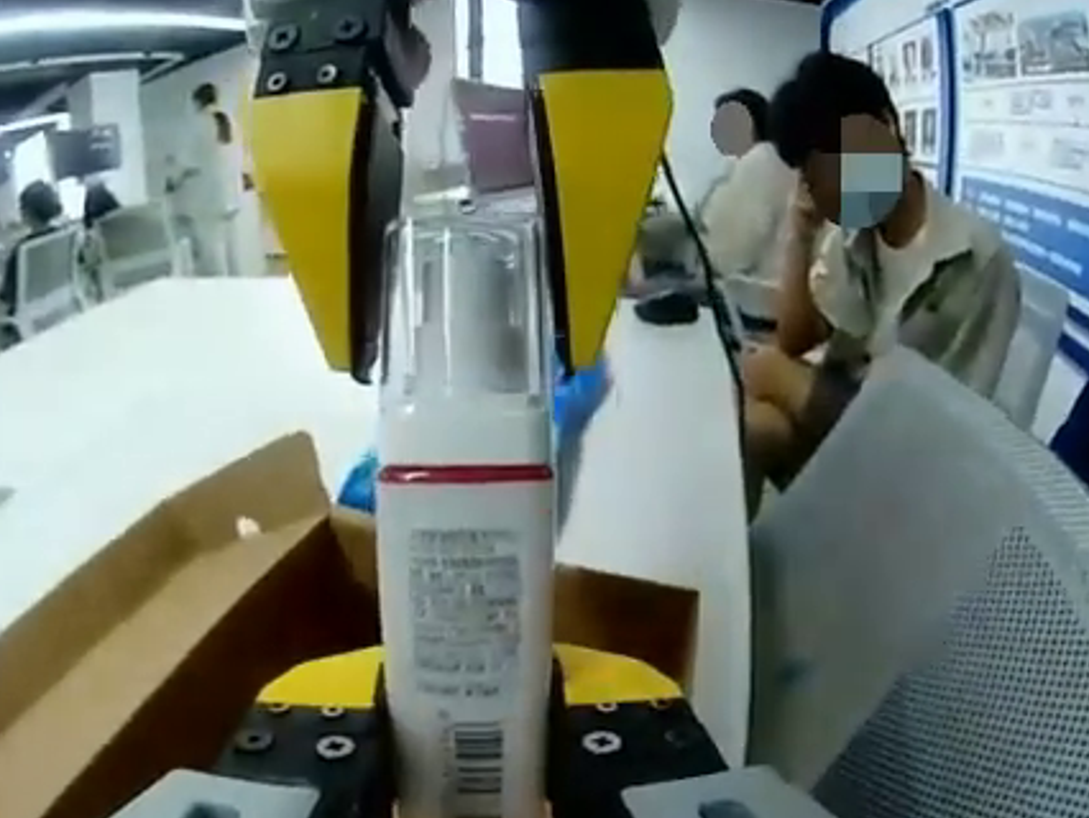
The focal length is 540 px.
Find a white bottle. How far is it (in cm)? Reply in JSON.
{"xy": [466, 474], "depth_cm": 7.9}
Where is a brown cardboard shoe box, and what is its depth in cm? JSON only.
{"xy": [126, 678], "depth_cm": 14.9}
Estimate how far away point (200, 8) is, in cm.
348.1
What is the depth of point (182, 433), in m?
0.46
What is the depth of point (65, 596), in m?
0.23
